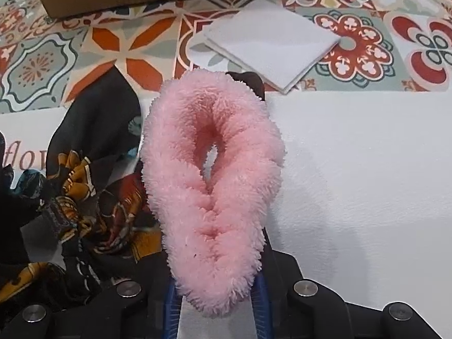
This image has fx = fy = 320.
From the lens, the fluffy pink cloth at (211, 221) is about 94 millimeters away.
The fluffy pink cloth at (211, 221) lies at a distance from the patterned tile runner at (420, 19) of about 292 millimeters.
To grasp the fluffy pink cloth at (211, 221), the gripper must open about 41 millimeters.
